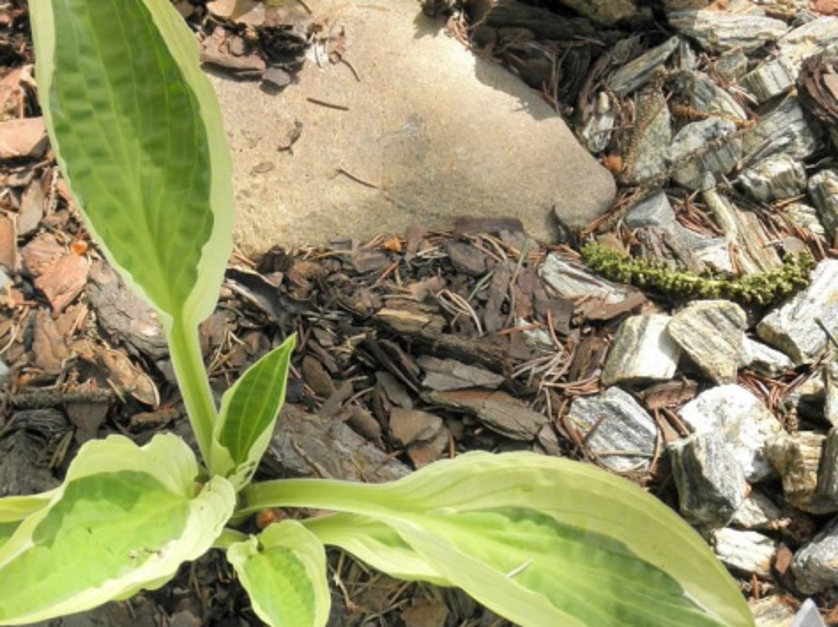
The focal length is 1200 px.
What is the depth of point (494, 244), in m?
0.551
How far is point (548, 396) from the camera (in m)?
0.511
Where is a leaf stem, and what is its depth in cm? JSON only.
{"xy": [193, 382], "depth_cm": 46.1}
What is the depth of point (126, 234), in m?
0.433
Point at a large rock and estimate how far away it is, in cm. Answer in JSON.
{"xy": [396, 135], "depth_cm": 58.6}
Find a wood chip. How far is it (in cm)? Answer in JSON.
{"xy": [11, 140], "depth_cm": 55.8}
